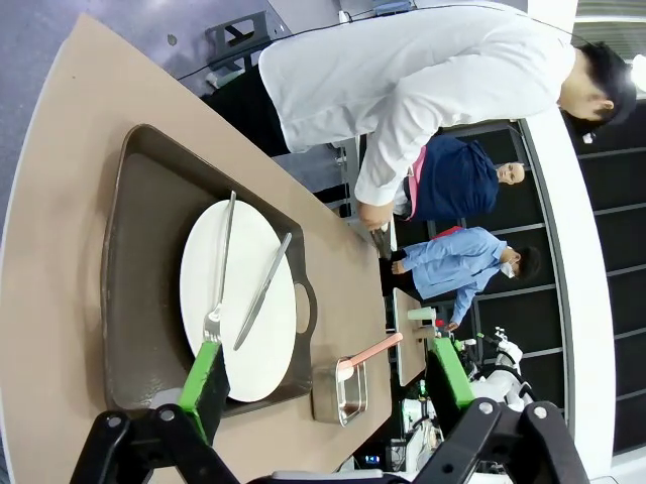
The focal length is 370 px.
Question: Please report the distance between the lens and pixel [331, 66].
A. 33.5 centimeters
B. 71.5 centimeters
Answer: B

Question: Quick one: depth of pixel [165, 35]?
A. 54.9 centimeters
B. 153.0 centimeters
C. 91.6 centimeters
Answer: B

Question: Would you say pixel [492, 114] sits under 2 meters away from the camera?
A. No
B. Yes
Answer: B

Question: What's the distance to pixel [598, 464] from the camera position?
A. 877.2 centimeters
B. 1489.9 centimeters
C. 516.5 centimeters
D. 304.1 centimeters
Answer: D

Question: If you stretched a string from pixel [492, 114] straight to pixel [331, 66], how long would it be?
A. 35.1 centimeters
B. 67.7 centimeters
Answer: A

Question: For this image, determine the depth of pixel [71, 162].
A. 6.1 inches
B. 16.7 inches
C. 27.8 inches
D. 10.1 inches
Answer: D

